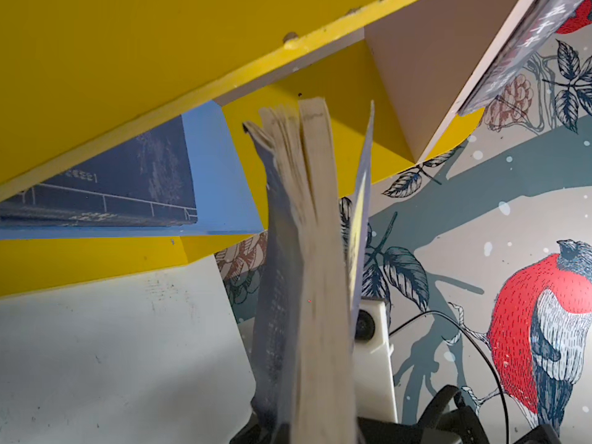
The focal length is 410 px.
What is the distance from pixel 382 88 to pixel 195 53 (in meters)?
0.522

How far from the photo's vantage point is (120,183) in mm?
255

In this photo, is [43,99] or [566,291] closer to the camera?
[43,99]

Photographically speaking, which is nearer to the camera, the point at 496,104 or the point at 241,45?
the point at 241,45

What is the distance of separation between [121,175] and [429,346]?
2.217 ft

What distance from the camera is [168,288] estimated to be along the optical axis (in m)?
0.616

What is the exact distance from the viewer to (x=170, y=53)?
0.143 metres

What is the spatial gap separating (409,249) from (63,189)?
671 mm

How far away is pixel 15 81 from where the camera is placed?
0.509ft

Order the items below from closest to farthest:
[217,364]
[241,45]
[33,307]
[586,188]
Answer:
1. [241,45]
2. [33,307]
3. [217,364]
4. [586,188]

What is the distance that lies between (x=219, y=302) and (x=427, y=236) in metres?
0.402

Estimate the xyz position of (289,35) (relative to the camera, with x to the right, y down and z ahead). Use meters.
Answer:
(-0.002, -0.057, 0.134)

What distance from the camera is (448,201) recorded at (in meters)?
0.773

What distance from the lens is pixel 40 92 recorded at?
15.3 cm

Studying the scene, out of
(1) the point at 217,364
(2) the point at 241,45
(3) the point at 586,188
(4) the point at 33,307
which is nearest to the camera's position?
(2) the point at 241,45

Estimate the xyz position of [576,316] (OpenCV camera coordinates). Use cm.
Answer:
(49.8, 15.5, 72.2)

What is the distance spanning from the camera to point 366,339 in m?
0.290

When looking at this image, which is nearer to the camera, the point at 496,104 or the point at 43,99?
the point at 43,99

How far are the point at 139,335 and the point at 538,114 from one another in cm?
74.1

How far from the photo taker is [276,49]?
0.135 m

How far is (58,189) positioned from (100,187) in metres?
0.032

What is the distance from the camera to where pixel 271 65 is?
14.2cm

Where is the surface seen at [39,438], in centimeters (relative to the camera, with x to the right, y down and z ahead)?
(-20.3, 16.0, 34.9)
